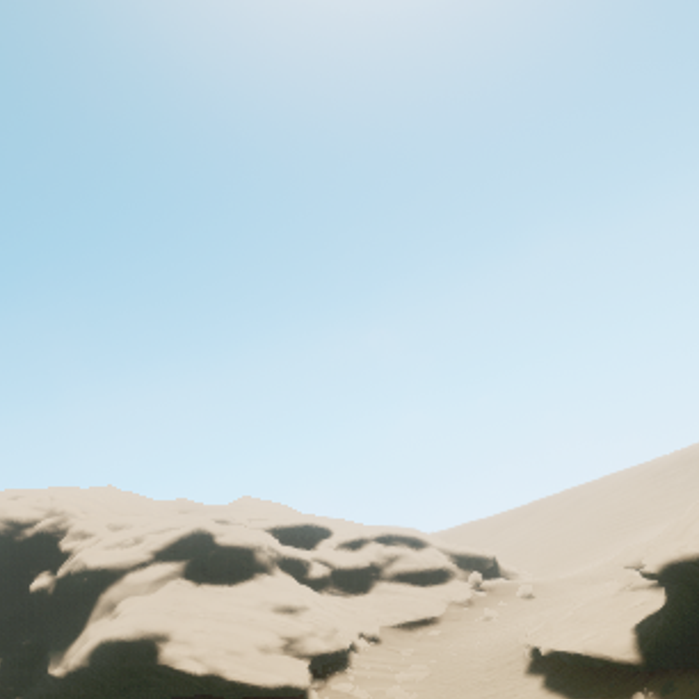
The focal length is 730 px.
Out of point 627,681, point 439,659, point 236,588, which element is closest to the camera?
point 627,681

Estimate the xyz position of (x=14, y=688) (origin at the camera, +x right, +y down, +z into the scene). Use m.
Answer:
(-21.15, 21.52, 42.06)

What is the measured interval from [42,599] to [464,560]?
31758mm

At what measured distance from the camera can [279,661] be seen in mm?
37525

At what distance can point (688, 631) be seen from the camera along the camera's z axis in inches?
1163

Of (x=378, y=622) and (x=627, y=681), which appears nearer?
(x=627, y=681)

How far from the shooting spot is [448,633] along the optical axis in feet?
152

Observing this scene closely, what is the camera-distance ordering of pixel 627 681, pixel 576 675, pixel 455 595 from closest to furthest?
1. pixel 627 681
2. pixel 576 675
3. pixel 455 595

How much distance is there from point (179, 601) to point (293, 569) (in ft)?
31.7

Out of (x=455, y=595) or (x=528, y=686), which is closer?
(x=528, y=686)

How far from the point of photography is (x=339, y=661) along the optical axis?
133 feet

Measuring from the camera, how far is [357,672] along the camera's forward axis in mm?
39617

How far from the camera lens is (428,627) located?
155 feet

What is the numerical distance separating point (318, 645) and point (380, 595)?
12.1 metres

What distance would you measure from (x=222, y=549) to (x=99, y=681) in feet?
38.3

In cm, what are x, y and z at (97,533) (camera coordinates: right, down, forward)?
(-1924, 1412, 5232)

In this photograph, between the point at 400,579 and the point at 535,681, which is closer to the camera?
the point at 535,681

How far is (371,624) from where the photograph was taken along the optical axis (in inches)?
1831

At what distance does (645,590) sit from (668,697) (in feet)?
23.6

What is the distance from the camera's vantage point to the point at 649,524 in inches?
3205

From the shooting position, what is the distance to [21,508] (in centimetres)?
5615

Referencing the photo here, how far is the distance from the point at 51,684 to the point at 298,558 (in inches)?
714

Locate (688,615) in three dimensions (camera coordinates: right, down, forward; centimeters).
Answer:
(1303, 1060, 2948)
